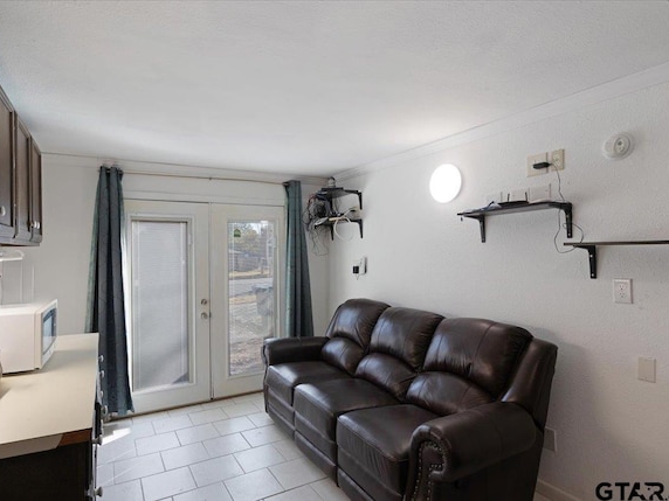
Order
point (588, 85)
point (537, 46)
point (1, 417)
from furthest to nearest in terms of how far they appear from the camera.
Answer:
point (588, 85) → point (537, 46) → point (1, 417)

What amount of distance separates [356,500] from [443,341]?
1.11 meters

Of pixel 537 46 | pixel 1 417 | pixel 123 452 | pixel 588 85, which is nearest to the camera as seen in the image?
pixel 1 417

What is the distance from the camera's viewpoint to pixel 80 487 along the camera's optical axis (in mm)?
1363

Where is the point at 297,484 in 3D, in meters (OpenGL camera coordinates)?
(-0.24, -1.54, -2.56)

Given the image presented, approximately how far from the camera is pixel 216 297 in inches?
157

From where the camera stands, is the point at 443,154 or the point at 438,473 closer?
the point at 438,473

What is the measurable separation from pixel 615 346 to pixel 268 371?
2.51 meters

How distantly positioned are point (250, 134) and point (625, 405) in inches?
111

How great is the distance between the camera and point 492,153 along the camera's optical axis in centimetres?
278

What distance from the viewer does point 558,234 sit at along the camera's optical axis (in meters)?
2.38

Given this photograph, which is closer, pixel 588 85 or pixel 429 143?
pixel 588 85

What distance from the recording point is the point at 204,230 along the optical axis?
392 centimetres

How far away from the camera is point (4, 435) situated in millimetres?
1274

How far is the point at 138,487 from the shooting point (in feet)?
8.17

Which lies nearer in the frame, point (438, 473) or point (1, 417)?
point (1, 417)

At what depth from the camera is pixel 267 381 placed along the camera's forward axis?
343cm

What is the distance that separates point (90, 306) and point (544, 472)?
3.61 metres

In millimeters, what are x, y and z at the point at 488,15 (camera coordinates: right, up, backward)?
(578, 887, -1496)

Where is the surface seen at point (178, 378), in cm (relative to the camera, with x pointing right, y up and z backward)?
(-157, -129, -386)

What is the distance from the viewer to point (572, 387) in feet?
7.57

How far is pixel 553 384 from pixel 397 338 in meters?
1.05

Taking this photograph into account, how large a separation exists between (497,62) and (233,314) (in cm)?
331
